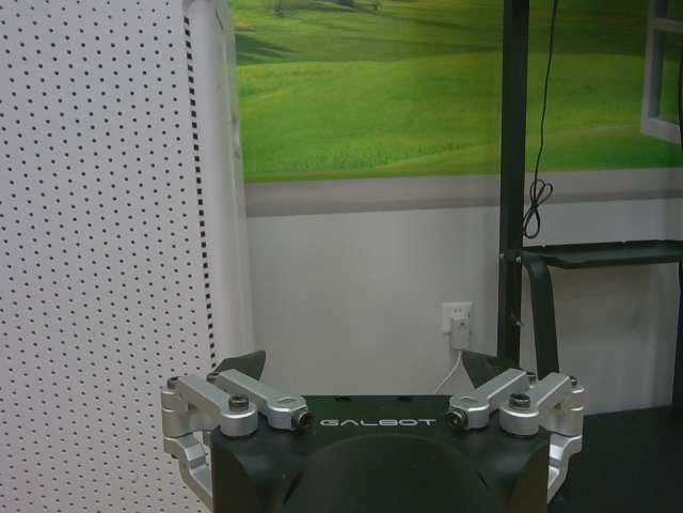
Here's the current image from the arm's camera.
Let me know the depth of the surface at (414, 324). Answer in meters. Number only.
1.155
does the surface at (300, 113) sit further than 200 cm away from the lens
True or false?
False.
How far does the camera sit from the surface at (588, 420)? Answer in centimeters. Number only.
117.4
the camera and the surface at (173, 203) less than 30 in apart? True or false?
True.
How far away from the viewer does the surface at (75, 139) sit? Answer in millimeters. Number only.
517
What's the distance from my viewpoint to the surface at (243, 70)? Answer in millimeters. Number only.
1011
